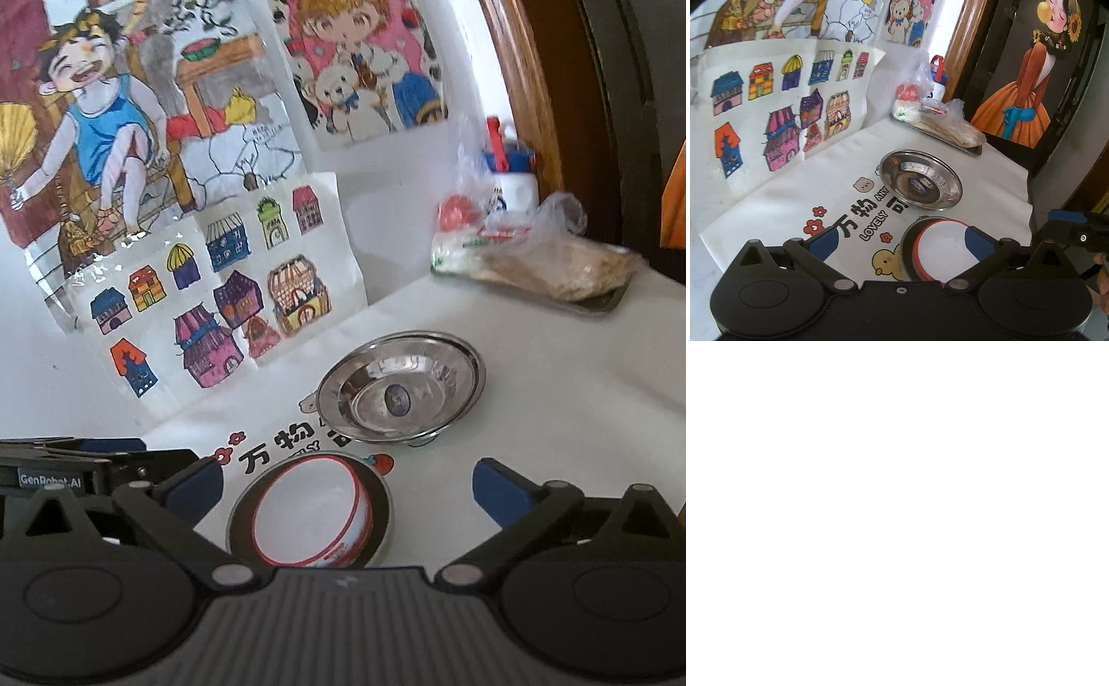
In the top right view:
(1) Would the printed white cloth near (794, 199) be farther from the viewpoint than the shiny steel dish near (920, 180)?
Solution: nope
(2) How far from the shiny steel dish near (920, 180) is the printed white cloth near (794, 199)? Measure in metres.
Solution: My estimate is 0.243m.
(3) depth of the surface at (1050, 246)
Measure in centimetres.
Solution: 7.2cm.
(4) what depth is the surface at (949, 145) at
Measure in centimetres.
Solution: I'd estimate 56.0cm.
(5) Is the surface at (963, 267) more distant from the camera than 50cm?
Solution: nope
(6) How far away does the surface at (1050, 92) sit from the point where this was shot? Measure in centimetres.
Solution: Somewhere near 85.3cm.
